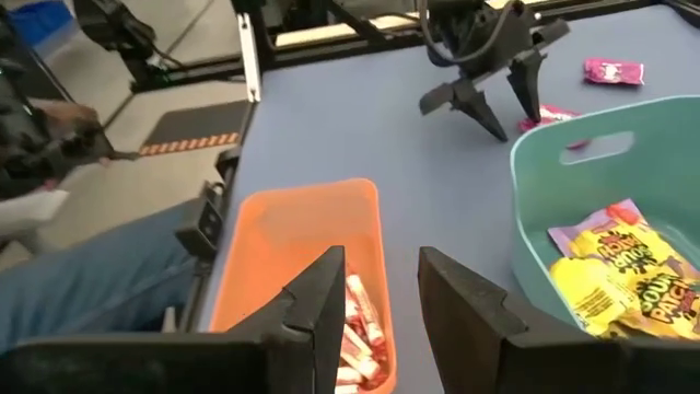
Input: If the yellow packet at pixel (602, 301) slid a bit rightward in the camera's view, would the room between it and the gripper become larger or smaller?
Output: larger
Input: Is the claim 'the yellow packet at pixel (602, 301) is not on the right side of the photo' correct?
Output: no
